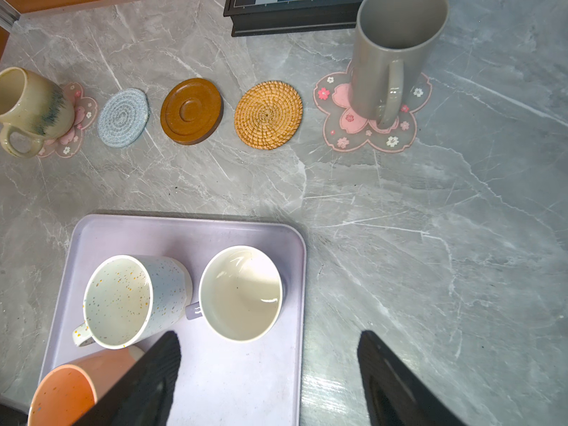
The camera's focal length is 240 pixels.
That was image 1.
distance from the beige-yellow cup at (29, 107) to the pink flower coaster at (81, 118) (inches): 3
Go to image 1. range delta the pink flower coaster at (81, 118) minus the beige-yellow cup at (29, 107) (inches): 3
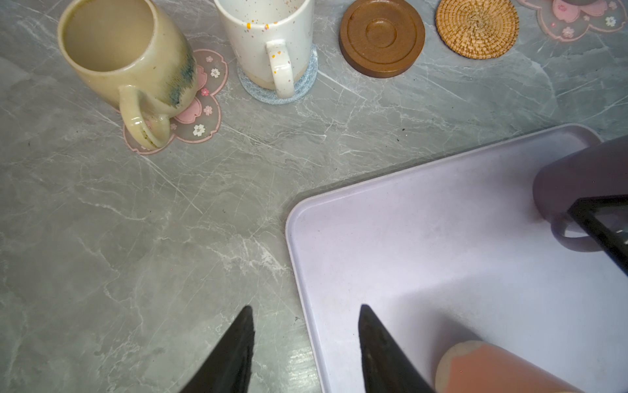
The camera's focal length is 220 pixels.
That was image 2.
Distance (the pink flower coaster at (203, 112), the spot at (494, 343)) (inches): 16
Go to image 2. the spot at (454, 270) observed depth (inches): 10
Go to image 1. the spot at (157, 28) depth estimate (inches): 17
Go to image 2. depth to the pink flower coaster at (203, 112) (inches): 11
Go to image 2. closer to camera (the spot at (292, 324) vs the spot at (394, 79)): spot at (292, 324)
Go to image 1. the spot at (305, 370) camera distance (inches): 12
